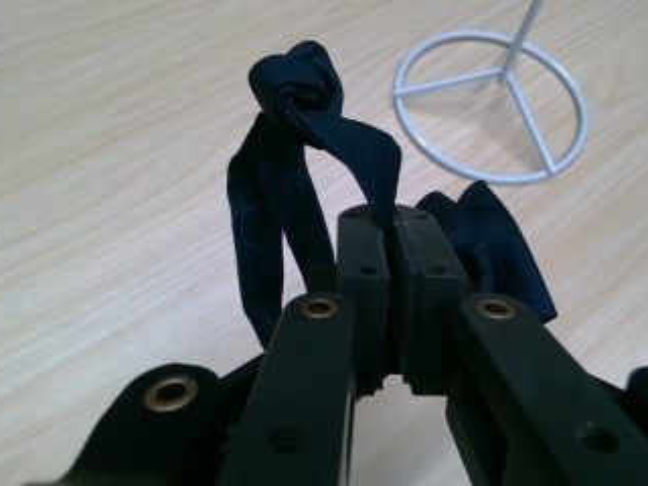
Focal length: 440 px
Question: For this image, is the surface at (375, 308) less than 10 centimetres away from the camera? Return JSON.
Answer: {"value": true}

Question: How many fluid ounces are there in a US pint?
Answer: There are 16 US fluid ounces in a US pint.

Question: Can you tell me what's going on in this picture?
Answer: A black gripper is holding a knotted strip of dark navy fabric, with the round base of a white wire stand behind it.

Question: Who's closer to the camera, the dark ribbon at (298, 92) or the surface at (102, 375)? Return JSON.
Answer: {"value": "dark ribbon at (298, 92)"}

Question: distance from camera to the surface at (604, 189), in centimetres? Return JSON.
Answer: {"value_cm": 27.8}

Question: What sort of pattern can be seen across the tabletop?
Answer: Pale wood grain

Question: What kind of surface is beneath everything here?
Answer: A light wood-look surface

